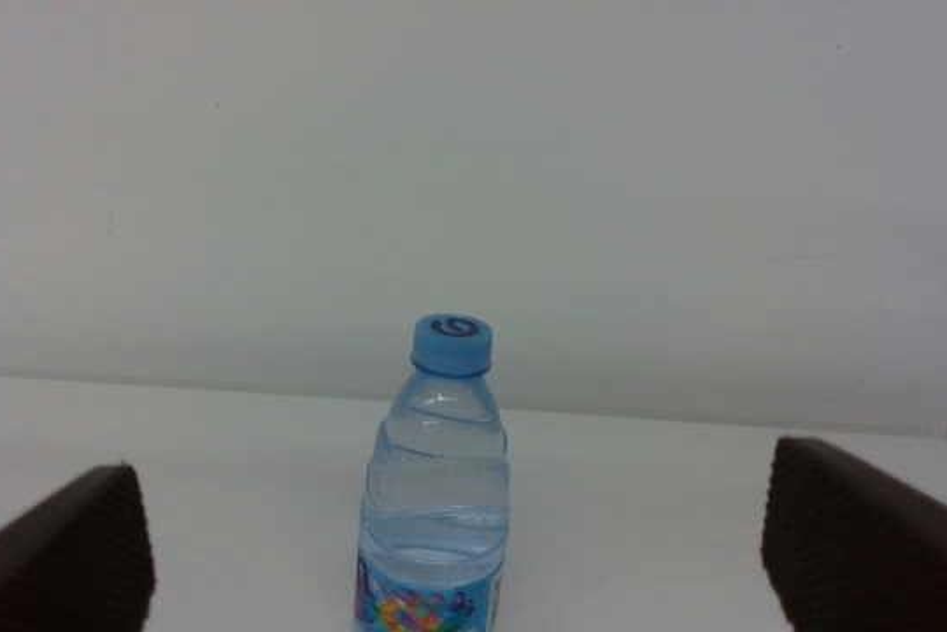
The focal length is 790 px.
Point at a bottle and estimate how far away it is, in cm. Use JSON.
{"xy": [435, 488], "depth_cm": 34.7}
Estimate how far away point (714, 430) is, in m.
0.626
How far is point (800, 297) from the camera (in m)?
0.646
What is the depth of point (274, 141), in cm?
59.7
